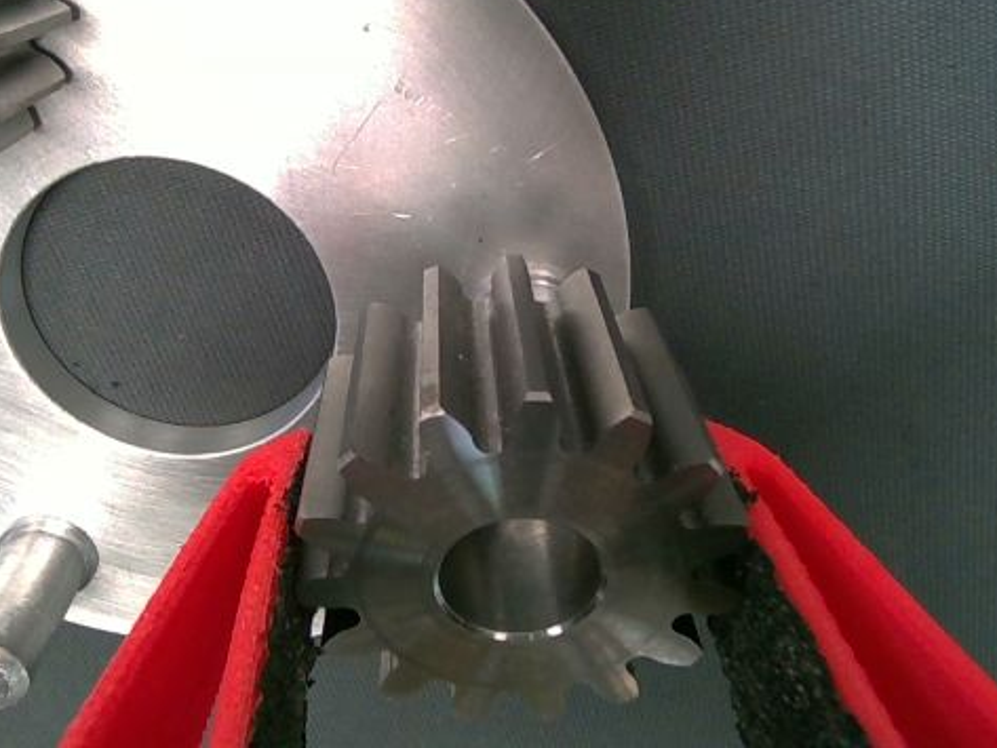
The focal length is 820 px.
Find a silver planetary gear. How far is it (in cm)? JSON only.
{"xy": [521, 506], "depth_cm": 7.3}
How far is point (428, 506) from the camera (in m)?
0.073
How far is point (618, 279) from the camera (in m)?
0.120
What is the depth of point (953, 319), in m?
0.130
